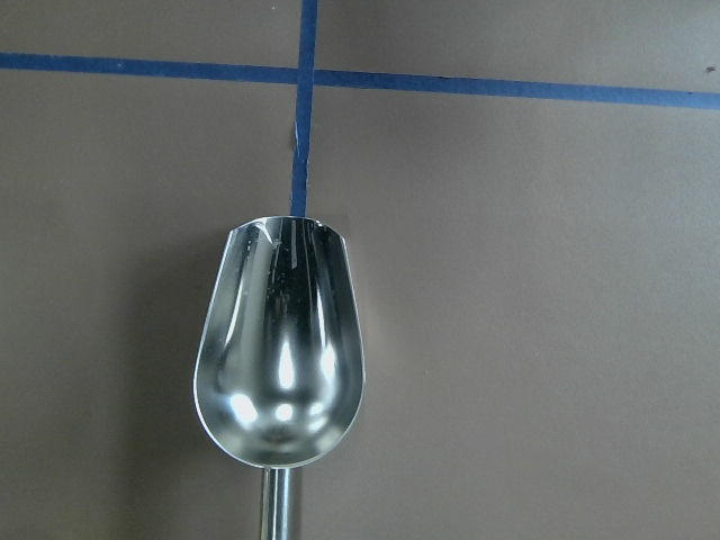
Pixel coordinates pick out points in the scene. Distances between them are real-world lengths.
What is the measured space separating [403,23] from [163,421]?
299mm

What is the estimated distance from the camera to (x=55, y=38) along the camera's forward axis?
0.33 meters

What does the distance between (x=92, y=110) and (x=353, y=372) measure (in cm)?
23.4

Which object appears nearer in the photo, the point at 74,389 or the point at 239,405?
the point at 239,405

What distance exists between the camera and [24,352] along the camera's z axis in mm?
338

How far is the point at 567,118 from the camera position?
33.0cm

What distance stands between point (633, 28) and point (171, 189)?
0.31 meters

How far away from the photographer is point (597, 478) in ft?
1.12

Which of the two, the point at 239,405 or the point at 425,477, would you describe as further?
the point at 425,477

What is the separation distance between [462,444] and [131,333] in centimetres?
22.8

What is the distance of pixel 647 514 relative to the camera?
34.2 cm

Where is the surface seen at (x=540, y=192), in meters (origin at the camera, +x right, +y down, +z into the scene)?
(0.115, -0.048, 0.333)

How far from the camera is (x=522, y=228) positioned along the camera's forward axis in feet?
1.09

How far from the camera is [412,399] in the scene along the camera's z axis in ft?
1.11

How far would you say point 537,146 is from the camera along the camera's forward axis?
331 millimetres

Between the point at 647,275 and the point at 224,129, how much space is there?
287 millimetres

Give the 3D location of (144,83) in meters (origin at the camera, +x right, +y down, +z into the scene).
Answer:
(-0.138, -0.117, 0.330)

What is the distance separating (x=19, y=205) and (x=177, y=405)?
0.16m

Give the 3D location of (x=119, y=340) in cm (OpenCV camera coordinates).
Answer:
(-15.7, 4.7, 33.8)

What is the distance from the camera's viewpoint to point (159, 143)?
0.33 m

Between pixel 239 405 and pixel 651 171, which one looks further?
pixel 651 171
